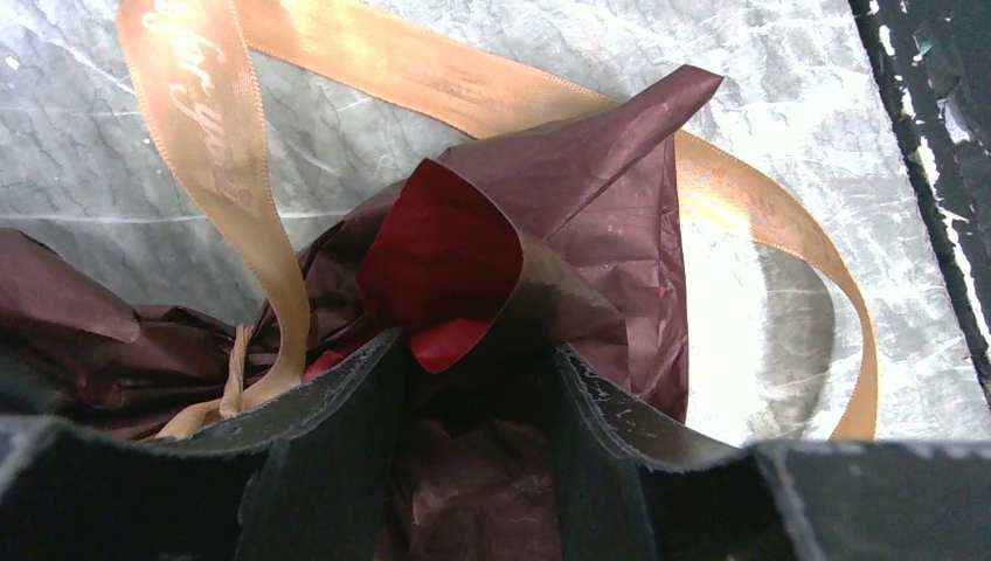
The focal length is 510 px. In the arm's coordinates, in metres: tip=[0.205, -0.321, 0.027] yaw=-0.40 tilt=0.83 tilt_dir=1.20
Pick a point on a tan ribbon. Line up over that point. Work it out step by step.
Tan ribbon: at (339, 37)
Going straight down, the gripper lands at: (473, 342)
Gap right in the picture ≈ -0.045 m
Gap up in the picture ≈ 0.094 m
Picture right, in the arm's axes = (cos(yaw), sin(yaw)) = (cos(-0.40), sin(-0.40)) = (0.921, -0.389)
Picture up, in the arm's axes = (-sin(yaw), cos(yaw)) = (0.389, 0.921)
Move = gap right × picture right + gap up × picture up = -0.045 × (0.921, -0.389) + 0.094 × (0.389, 0.921) = (-0.005, 0.104) m
Target = tip + move = (0.205, -0.321) + (-0.005, 0.104) = (0.200, -0.217) m
Distance to move = √((-0.005)² + 0.104²) = 0.104 m
Lined up to begin with (within 0.02 m)? 0.104 ≥ 0.02, so no
